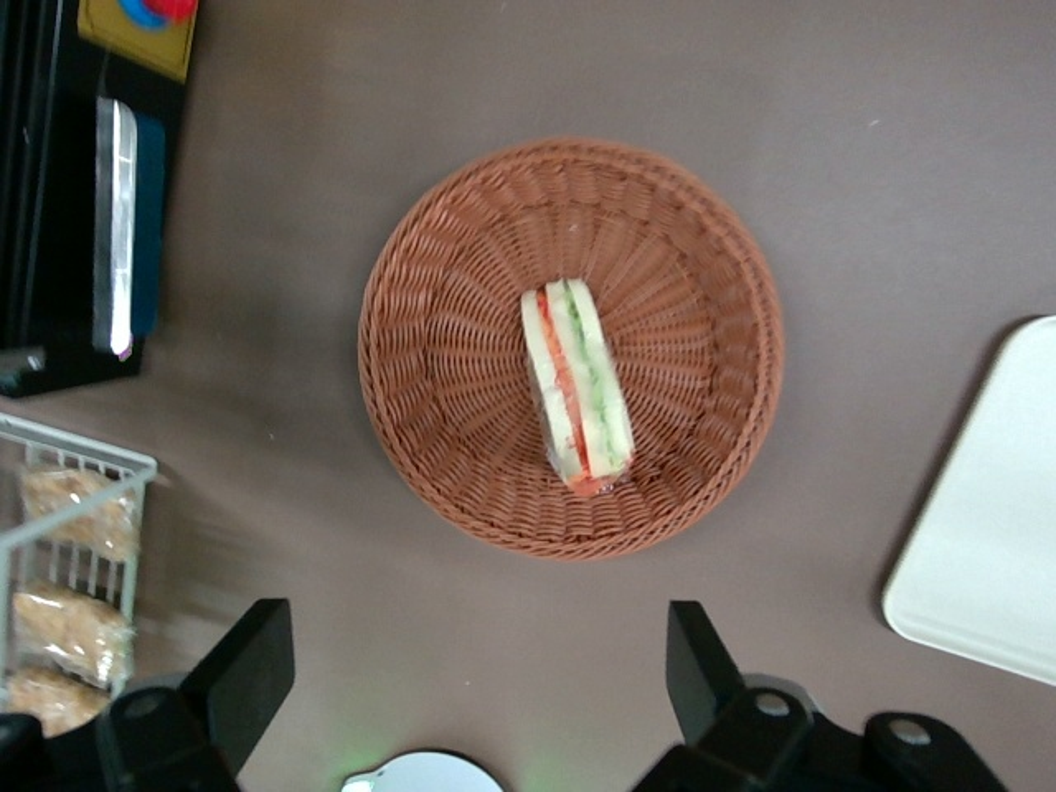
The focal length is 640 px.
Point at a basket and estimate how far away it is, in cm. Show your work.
Pixel: (611, 215)
Endpoints: (365, 301), (775, 396)
Size in the image = √((775 − 365)² + (396 − 301)²) = 421 px
Physical size ≈ 28.7 cm
Depth = focal length × physical size / size in the image = 640 × 28.7 / 421 = 43.6 cm
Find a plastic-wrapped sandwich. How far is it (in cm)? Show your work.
Pixel: (588, 436)
Endpoints: (537, 397), (616, 377)
Size in the image = √((616 − 537)² + (397 − 377)²) = 81 px
Physical size ≈ 5.1 cm
Depth = focal length × physical size / size in the image = 640 × 5.1 / 81 = 40.3 cm
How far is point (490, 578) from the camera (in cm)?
55.0
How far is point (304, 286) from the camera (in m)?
0.510
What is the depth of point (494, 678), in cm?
57.3
